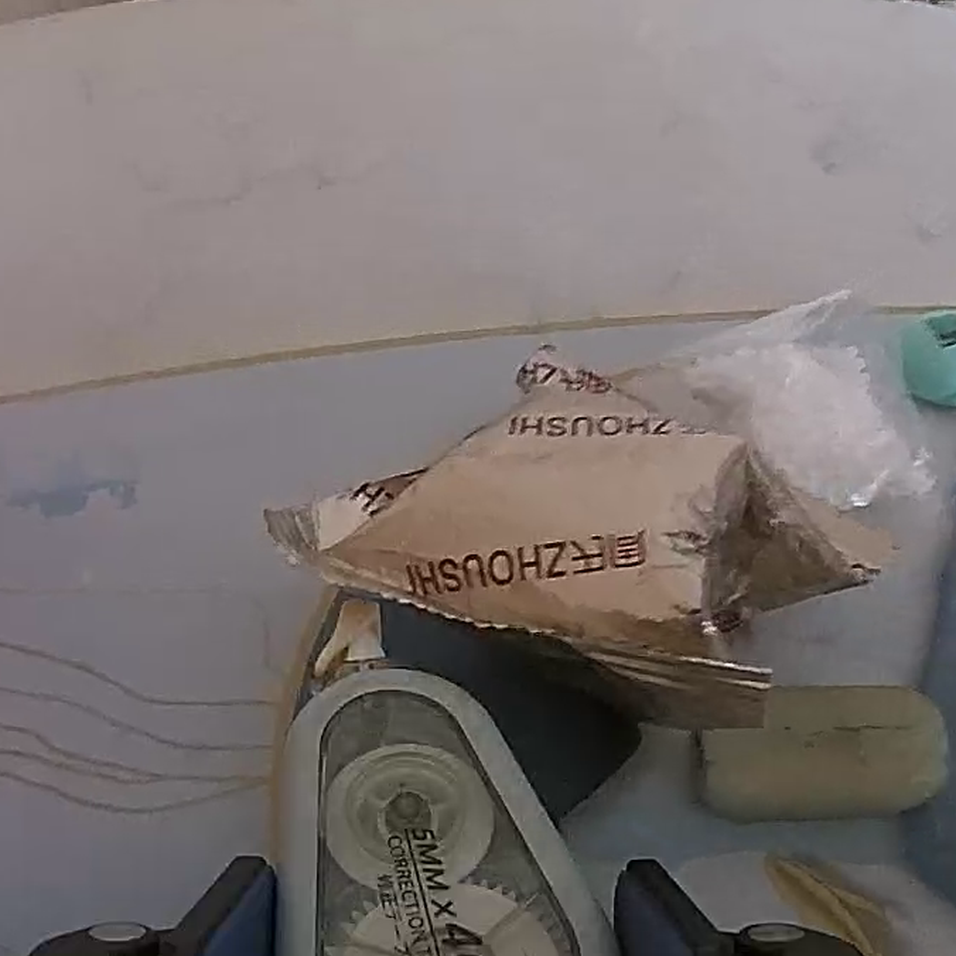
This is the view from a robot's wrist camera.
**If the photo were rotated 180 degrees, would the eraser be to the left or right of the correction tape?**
left

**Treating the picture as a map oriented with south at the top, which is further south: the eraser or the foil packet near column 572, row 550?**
the foil packet

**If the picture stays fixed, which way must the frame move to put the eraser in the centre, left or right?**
right

